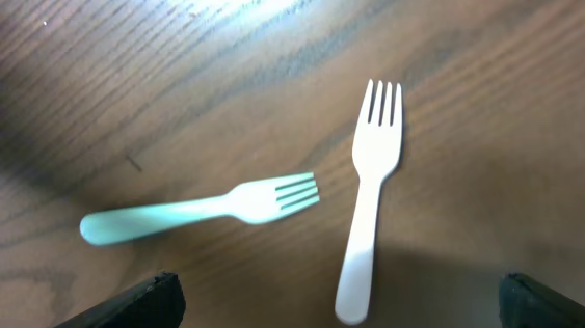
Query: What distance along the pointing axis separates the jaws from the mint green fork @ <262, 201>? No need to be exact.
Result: 10 centimeters
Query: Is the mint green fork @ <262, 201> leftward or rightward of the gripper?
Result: Left
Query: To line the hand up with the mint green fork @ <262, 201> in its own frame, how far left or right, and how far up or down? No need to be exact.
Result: Left: 4 centimeters, then down: 3 centimeters
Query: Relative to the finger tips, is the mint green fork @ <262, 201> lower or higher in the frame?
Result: Higher
